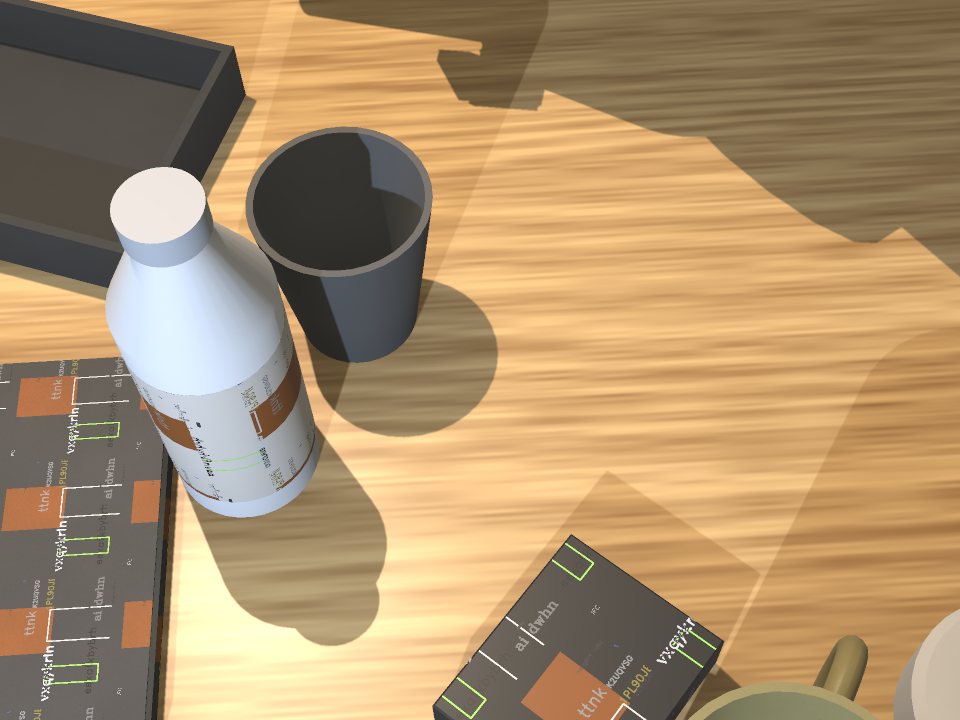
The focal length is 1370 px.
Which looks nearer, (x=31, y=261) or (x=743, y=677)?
(x=743, y=677)

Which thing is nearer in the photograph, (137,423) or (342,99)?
(137,423)

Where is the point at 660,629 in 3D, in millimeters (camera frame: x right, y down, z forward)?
(67, 100, 510)

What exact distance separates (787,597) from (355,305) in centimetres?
20.7

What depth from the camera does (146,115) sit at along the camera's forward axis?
0.672 meters

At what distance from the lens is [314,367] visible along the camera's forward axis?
60.1cm

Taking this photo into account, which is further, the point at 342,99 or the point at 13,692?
the point at 342,99

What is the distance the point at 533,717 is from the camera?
1.621 feet

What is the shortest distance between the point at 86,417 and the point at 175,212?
170mm

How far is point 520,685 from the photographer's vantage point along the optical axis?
0.500 meters

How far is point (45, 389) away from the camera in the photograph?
57.6 cm

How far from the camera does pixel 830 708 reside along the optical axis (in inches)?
16.25

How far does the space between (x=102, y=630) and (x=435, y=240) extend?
0.230 metres

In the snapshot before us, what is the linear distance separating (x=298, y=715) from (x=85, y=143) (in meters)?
0.304

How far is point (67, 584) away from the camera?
53.1 cm

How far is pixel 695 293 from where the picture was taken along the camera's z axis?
0.616 m

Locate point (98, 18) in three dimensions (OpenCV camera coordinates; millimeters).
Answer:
(-184, -165, 663)
